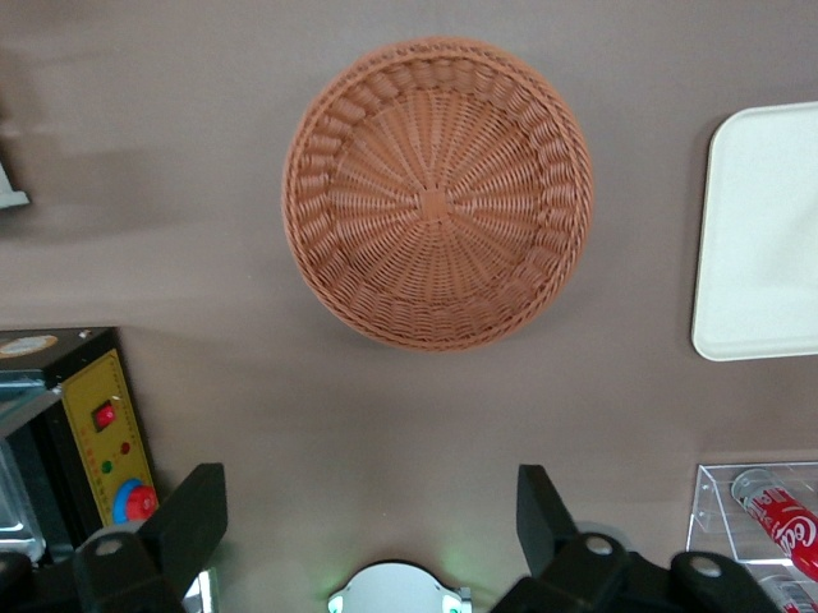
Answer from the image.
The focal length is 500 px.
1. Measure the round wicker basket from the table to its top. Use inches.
2.4 inches
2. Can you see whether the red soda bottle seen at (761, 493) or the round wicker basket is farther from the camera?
the red soda bottle
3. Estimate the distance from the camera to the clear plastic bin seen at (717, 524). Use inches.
25.3 inches
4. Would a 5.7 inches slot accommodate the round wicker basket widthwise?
no
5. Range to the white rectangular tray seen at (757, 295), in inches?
21.3 inches
